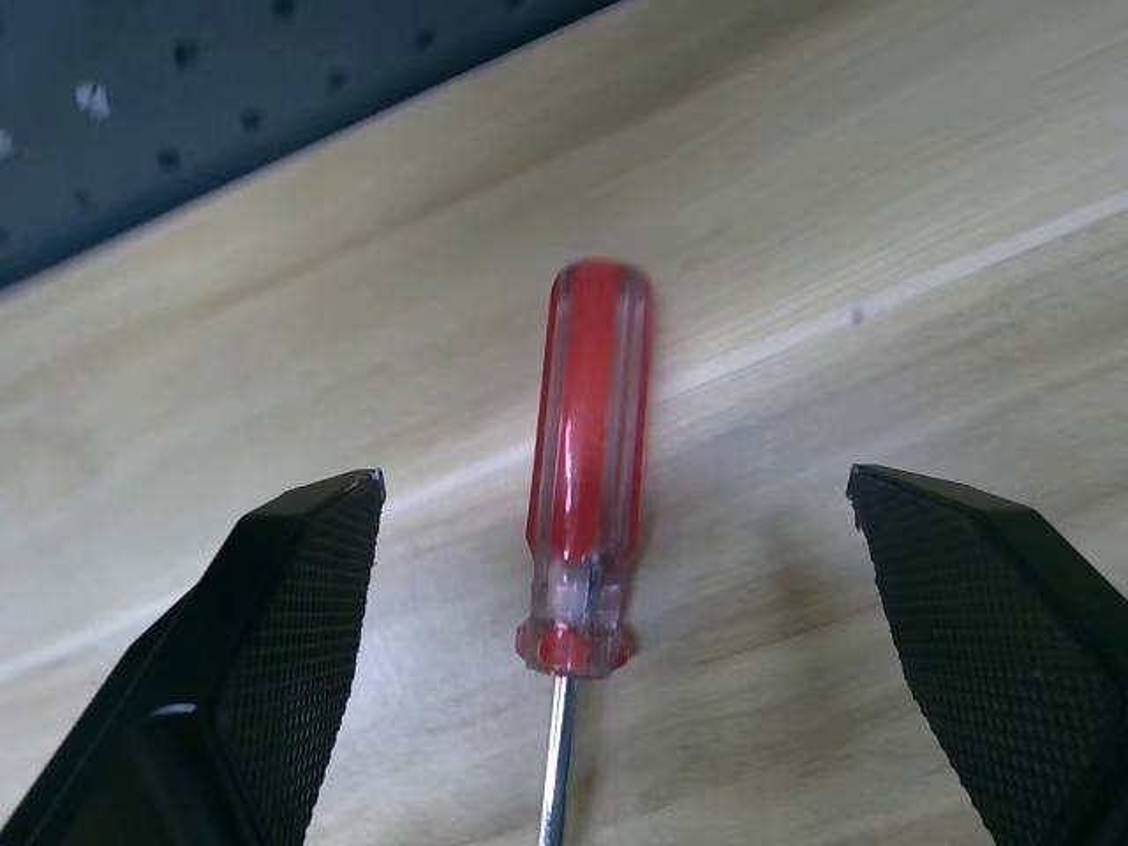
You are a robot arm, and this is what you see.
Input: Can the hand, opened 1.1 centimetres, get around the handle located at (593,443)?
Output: no
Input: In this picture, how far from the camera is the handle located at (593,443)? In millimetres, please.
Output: The handle located at (593,443) appears at a camera distance of 145 millimetres.
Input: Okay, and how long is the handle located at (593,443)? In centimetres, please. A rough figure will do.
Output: In the real world, the longest dimension of the handle located at (593,443) is about 9 centimetres.
